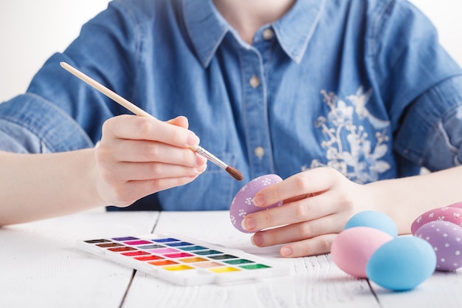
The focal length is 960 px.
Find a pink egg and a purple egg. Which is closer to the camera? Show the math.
Pink egg: at (356, 248), depth: about 76.3 cm
Purple egg: at (247, 199), depth: about 87.7 cm
Depths: 76.3 < 87.7
Answer: pink egg
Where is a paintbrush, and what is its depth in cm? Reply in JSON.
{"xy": [145, 114], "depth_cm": 88.1}
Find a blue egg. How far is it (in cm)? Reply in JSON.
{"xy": [401, 264], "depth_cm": 72.3}
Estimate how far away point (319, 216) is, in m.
0.880
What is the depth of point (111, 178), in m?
0.917
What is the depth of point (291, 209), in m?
0.860
